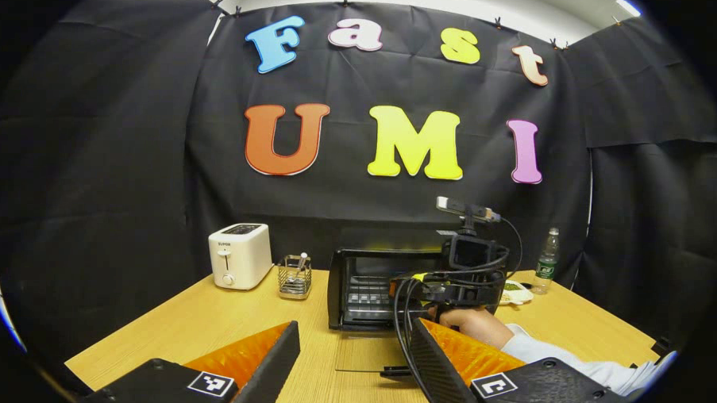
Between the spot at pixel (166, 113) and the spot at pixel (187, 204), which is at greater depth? the spot at pixel (187, 204)
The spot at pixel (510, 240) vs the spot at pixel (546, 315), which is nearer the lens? the spot at pixel (546, 315)
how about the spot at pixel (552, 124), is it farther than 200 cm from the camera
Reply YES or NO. NO
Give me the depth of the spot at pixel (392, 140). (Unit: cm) 80.3 cm
